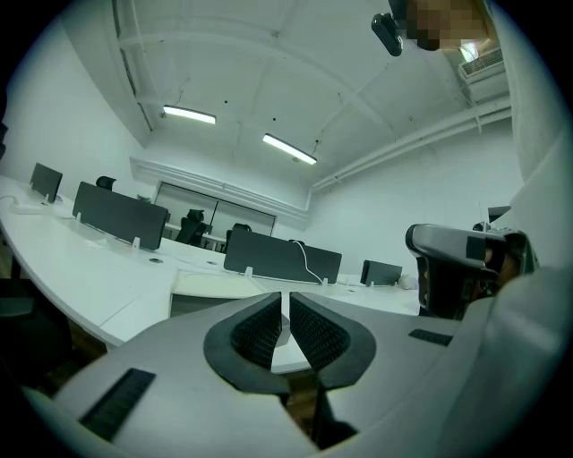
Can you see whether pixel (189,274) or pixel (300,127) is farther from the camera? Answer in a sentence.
Seen from the camera, of pixel (189,274) and pixel (300,127) the further one is pixel (300,127).

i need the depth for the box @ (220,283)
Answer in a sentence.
The box @ (220,283) is at a depth of 0.34 metres.

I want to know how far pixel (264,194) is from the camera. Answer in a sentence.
The range from the camera to pixel (264,194) is 3.69 metres.

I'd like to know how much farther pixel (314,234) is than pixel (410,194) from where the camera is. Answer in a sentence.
Along the depth axis, pixel (314,234) lies beyond pixel (410,194) by 2.04 metres.

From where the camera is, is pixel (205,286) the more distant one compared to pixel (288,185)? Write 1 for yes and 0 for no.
0

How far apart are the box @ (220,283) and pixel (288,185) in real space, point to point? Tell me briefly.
Straight-line distance, the box @ (220,283) to pixel (288,185): 3.91 metres.

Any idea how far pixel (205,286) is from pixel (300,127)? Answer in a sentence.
The actual distance between pixel (205,286) and pixel (300,127) is close to 3.33 metres.

